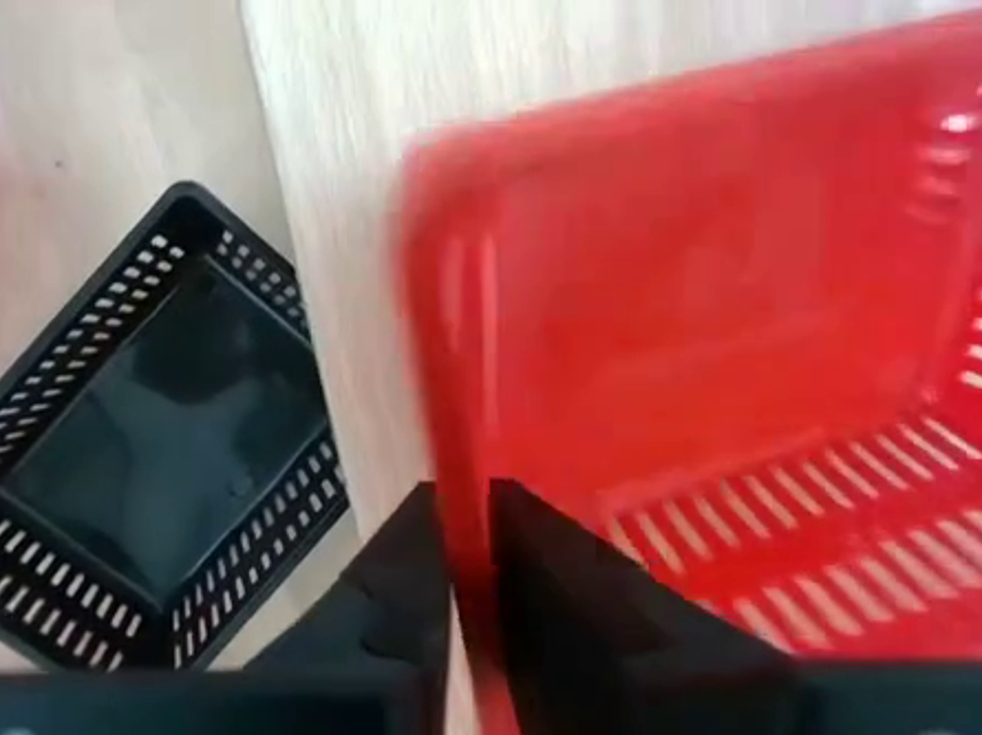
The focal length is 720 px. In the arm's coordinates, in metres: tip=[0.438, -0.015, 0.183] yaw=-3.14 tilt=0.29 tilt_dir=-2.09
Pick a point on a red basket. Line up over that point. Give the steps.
Red basket: pixel (755, 332)
Where the gripper would land: (427, 473)
Offset right in the image ≈ 0.083 m
Offset up in the image ≈ 0.028 m
Image right, in the arm's axes = (cos(yaw), sin(yaw)) = (cos(-3.14), sin(-3.14)) = (-1.000, -0.002)
Image up, in the arm's axes = (-sin(yaw), cos(yaw)) = (0.002, -1.000)
Move = offset right * image right + offset up * image up = 0.083 * (-1.000, -0.002) + 0.028 * (0.002, -1.000) = (-0.083, -0.028) m
Target = tip + move = (0.438, -0.015) + (-0.083, -0.028) = (0.355, -0.043) m
Length of the move = sqrt((-0.083)^2 + (-0.028)^2) = 0.088 m
Lined up already (within 0.02 m)? 0.088 >= 0.02, so no
